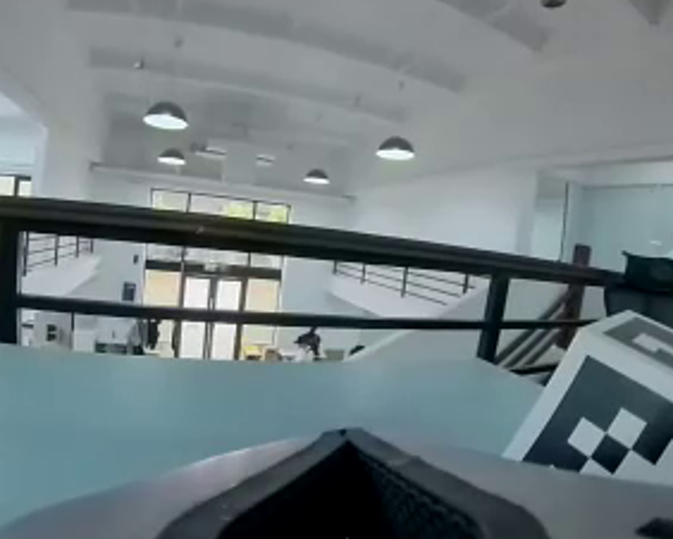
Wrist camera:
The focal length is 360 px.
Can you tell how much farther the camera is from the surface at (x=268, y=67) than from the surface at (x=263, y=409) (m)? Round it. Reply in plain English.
About 4.3 m.
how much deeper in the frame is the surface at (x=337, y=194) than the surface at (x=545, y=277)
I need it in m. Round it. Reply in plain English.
That's about 5.6 m.
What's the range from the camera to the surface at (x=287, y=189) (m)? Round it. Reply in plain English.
It's about 6.5 m away.
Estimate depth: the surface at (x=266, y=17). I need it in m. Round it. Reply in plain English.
I'd say 3.9 m.
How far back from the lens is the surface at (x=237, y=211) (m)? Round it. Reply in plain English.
I'd say 6.0 m.
